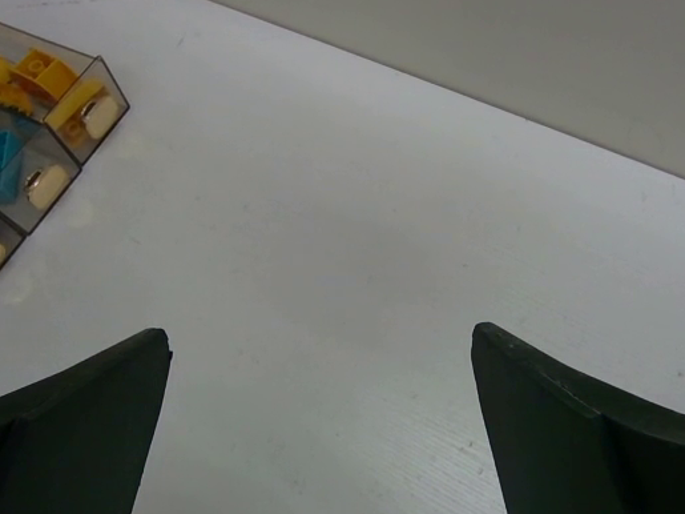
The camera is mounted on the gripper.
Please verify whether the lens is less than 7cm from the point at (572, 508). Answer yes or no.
no
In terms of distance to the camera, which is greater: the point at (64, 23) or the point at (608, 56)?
point at (64, 23)
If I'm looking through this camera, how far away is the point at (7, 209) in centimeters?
42.4
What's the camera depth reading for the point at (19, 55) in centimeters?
52.8
